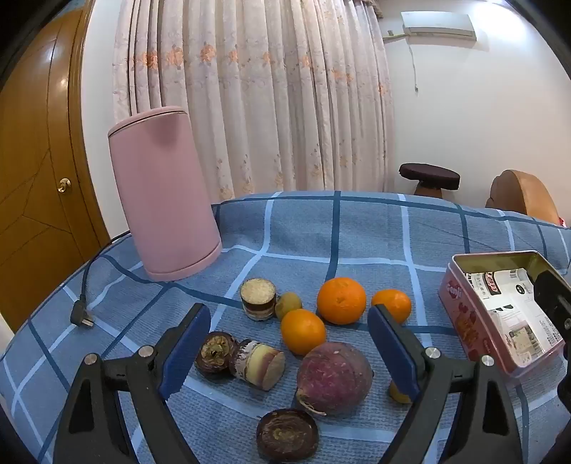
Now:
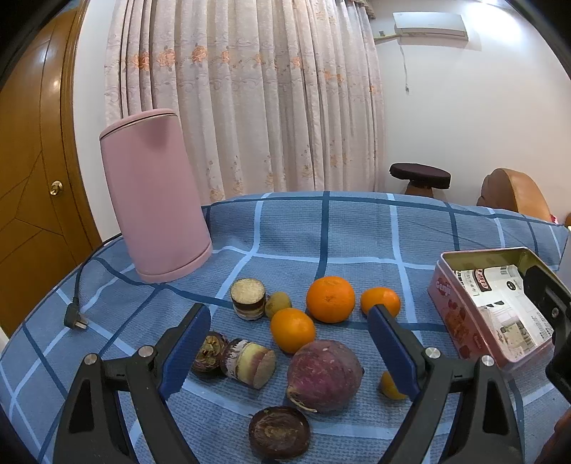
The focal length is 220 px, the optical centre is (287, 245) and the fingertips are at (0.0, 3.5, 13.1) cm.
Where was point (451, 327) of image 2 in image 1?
[461, 331]
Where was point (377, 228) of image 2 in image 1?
[388, 230]
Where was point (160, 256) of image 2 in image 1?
[168, 254]
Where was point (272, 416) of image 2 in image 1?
[280, 418]
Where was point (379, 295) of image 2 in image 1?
[389, 297]
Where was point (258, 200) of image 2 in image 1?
[268, 199]
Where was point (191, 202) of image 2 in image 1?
[200, 200]
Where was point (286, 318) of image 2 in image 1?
[296, 319]
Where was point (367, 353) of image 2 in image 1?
[376, 356]
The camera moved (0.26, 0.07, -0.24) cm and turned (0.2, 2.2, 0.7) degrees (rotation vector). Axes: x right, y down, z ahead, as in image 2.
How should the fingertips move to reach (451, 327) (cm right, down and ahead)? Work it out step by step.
Same point in image 1: (461, 331)
Lens distortion: too large to triangulate
Estimated depth ≈ 15.5 cm
Right of the camera ≈ 15.7 cm
Down from the camera ≈ 7.8 cm
From the fingertips = (right, down, depth) − fingertips = (15.7, 7.8, 15.5) − (0.0, 3.5, 13.1) = (15.7, 4.3, 2.4) cm
If I closed now, would that point be between the fingertips? no
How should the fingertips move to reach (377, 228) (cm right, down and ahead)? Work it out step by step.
Same point in image 1: (388, 230)
Lens distortion: small
Corrected for the turn = (388, 230) rotated by (-0.2, -2.2, -0.7) degrees = (378, 230)
Parallax in y = 230 − 228 = 2 px, too small to triangulate
Estimated depth ≈ 29.9 cm
Right of the camera ≈ 13.0 cm
Down from the camera ≈ -2.4 cm
From the fingertips = (right, down, depth) − fingertips = (13.0, -2.4, 29.9) − (0.0, 3.5, 13.1) = (13.0, -5.9, 16.8) cm
If I closed now, would that point be between the fingertips? no
